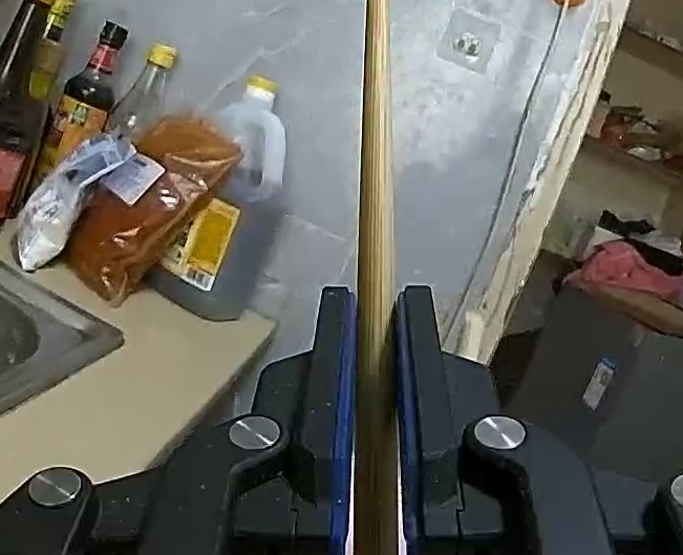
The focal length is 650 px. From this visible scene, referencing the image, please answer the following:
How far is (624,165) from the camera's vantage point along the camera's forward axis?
1958 mm

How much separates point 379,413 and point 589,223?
1990 millimetres

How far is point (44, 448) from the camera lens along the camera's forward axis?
339 mm

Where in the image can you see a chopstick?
(378,170)

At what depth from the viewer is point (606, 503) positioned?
0.256 feet

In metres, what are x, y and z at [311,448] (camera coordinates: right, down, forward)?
(-0.004, 0.024, 0.086)

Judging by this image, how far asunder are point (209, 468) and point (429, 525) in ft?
0.095

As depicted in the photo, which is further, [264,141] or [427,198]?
[427,198]

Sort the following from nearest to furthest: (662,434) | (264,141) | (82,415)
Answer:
(82,415), (264,141), (662,434)

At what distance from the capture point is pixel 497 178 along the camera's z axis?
27.91 inches

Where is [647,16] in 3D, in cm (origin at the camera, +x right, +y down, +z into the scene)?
(104.4, -84.5, 186.7)

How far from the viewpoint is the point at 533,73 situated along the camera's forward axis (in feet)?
2.244

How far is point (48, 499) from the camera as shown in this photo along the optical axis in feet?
0.238

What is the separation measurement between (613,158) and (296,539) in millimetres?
2118

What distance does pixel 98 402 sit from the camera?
41.9 cm

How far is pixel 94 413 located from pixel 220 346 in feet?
0.726

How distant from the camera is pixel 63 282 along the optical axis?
58.0 centimetres

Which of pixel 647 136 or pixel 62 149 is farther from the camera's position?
pixel 647 136
